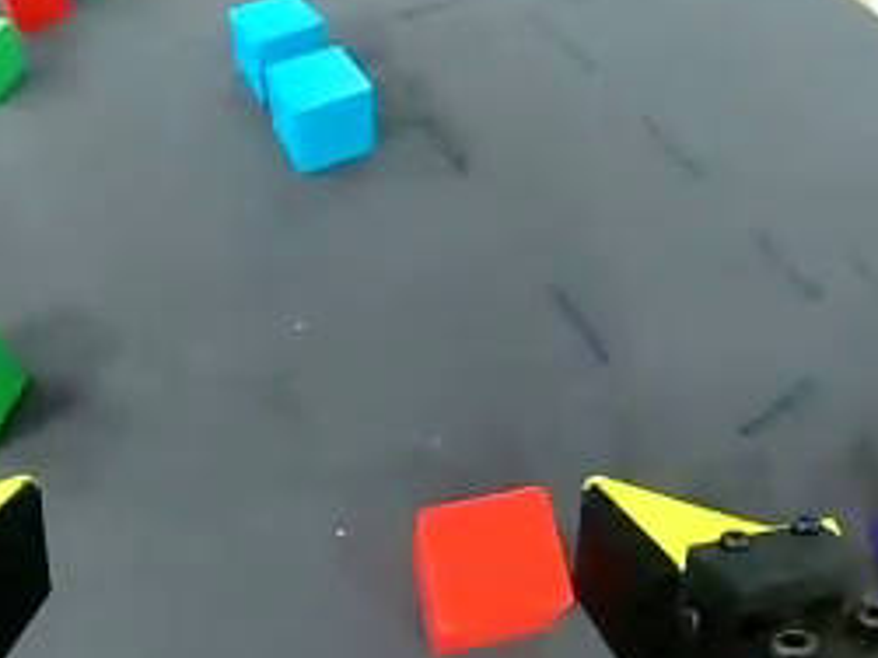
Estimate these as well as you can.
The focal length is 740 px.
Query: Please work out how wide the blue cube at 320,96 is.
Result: about 3.5cm
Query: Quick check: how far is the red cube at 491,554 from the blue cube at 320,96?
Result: about 16.1cm
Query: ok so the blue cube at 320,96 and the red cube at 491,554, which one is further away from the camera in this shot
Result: the blue cube
